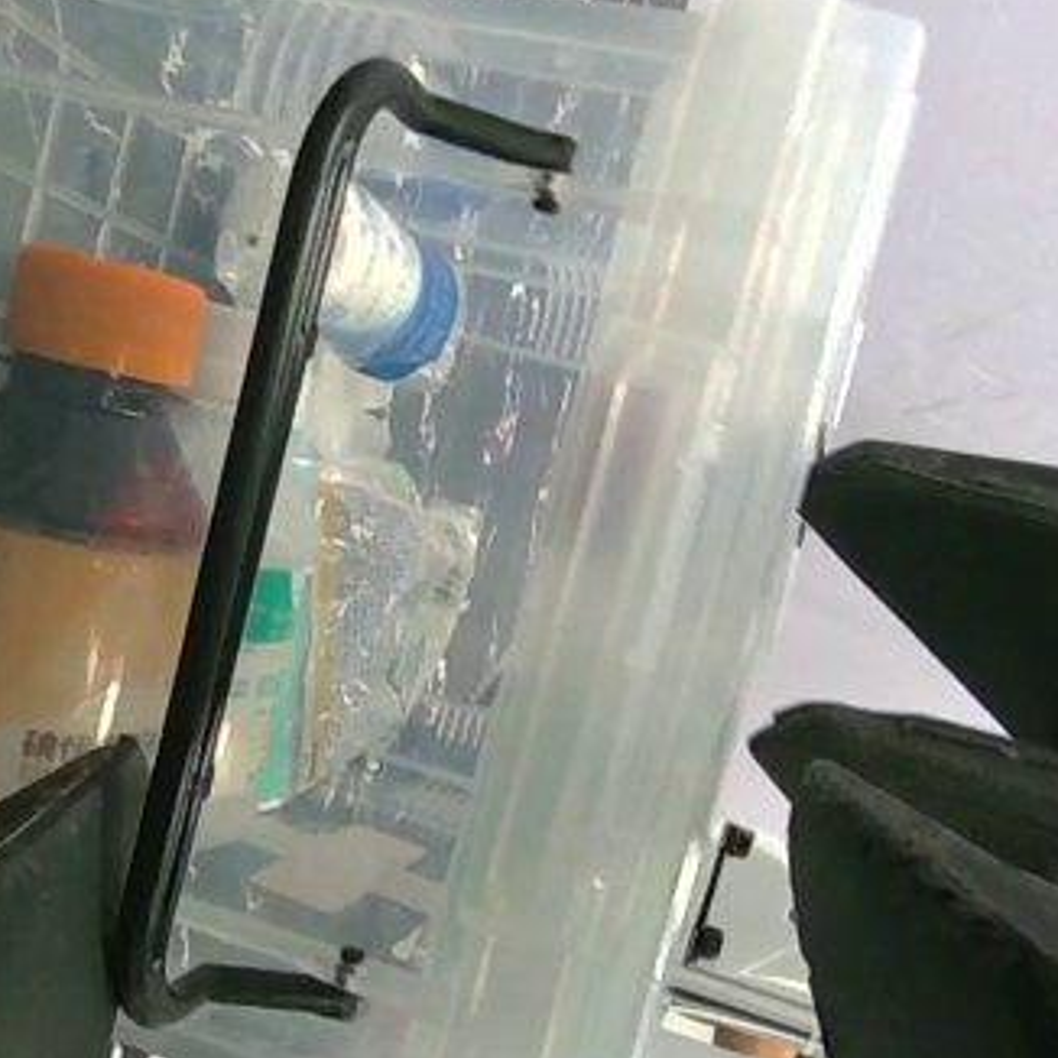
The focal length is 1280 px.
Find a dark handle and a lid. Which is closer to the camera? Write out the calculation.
Dark handle: pixel (374, 86), depth ≈ 13.2 cm
Lid: pixel (98, 313), depth ≈ 18.3 cm
Compare the depths: 13.2 < 18.3
Answer: dark handle
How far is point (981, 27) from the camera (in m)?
0.69
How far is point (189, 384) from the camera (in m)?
0.20
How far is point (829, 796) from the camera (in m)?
0.12
